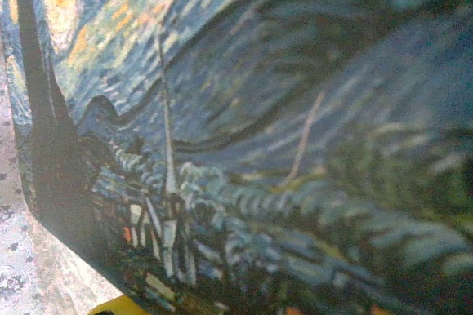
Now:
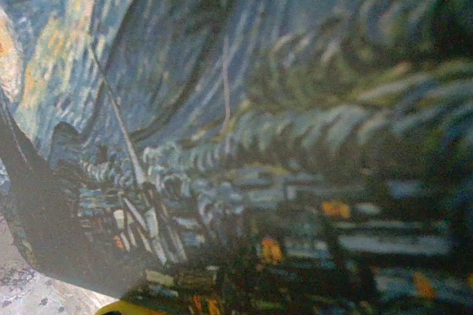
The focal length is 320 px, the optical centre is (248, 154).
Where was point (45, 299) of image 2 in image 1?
[15, 245]
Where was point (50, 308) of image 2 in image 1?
[18, 256]
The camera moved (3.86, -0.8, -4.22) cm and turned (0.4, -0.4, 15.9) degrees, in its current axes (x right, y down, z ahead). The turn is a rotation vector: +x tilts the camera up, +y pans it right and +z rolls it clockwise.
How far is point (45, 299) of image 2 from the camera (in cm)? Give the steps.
In image 1: (15, 245)
Lens distortion: small
Corrected for the turn = (15, 245) rotated by (-0.4, 0.4, -15.9) degrees = (52, 307)
Disparity in y = 307 - 299 = 8 px, too small to triangulate
Estimated depth ≈ 56.2 cm
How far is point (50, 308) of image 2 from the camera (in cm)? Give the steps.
In image 1: (18, 256)
Lens distortion: small
Corrected for the turn = (18, 256) rotated by (-0.4, 0.4, -15.9) degrees = (58, 317)
Disparity in y = 317 - 308 = 9 px, too small to triangulate
Estimated depth ≈ 56.3 cm
